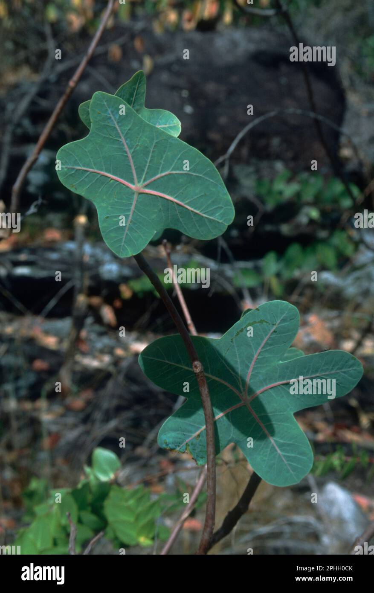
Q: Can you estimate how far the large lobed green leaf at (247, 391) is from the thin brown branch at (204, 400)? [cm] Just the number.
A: 4.1
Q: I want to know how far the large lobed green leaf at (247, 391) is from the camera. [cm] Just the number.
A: 56.4
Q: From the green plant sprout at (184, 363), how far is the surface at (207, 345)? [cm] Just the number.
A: 2.3
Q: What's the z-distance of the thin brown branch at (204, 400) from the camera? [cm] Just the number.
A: 54.3
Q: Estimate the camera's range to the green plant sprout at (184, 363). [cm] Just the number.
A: 55.4
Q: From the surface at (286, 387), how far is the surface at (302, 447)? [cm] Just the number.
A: 4.8
